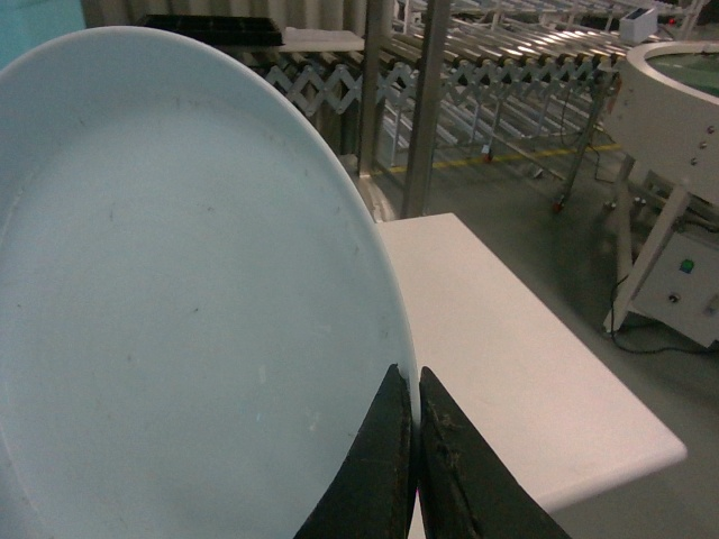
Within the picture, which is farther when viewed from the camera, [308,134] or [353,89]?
[353,89]

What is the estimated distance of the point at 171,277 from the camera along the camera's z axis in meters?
0.130

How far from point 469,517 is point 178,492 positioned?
0.336 ft

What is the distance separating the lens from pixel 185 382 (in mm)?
128

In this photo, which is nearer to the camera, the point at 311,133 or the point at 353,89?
the point at 311,133

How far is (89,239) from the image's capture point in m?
0.138

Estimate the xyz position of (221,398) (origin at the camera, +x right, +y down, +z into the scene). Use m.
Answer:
(-0.040, 0.033, 0.125)

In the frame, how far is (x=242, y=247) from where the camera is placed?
11.9 centimetres

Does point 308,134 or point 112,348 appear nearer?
point 308,134

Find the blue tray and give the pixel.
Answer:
(180, 304)

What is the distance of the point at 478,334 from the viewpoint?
59.2 cm

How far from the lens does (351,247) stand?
9.8 cm

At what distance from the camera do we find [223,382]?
0.410 feet

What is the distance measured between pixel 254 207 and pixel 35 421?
10.6cm

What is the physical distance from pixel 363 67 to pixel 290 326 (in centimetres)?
145.2

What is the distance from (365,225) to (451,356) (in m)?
0.492

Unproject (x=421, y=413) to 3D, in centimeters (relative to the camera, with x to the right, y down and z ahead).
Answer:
(1.0, 2.5, 8.4)

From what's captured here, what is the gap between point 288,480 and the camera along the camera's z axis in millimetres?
112
